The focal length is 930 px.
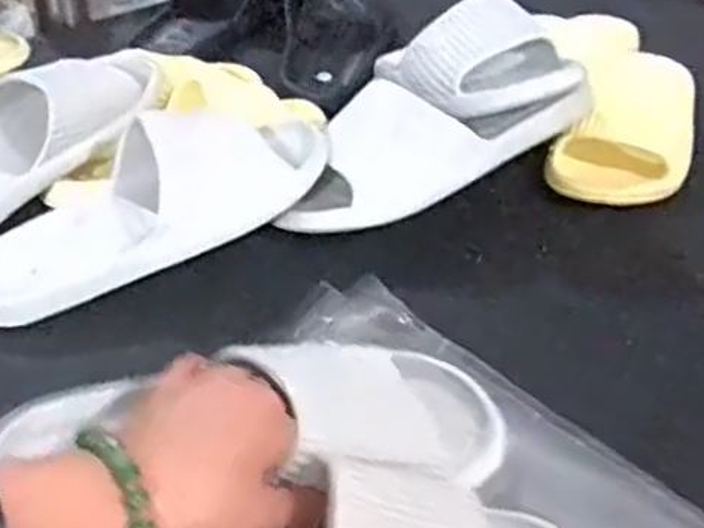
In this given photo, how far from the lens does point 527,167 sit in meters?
0.736

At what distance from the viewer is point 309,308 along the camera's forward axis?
590mm

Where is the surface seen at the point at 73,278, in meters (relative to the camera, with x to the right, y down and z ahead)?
(-0.188, 0.010, 0.623)

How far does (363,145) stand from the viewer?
2.282 feet

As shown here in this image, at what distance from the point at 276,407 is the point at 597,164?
40.6 cm

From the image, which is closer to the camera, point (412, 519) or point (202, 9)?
point (412, 519)

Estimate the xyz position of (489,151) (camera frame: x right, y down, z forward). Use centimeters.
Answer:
(10.2, -8.4, 69.5)

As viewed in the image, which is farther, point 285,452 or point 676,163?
point 676,163

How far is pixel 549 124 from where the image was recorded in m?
0.712

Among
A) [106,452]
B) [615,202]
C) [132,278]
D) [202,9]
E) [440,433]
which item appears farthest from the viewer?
[202,9]

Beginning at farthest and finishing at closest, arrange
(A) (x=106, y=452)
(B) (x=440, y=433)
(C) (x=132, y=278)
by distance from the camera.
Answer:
(C) (x=132, y=278), (B) (x=440, y=433), (A) (x=106, y=452)

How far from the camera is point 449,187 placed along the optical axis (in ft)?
2.238

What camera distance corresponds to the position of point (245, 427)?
414mm

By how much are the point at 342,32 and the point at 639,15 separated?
421 millimetres

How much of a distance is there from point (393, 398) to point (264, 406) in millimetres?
107

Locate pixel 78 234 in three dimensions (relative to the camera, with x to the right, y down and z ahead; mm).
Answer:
(-195, -21, 656)

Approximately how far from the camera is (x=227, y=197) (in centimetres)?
64.0

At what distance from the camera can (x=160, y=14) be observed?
987mm

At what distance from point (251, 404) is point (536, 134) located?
14.80 inches

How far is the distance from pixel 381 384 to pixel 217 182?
0.673 ft

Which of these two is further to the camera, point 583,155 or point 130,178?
point 583,155

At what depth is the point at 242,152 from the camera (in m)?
0.654

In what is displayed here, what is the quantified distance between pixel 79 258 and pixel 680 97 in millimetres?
522
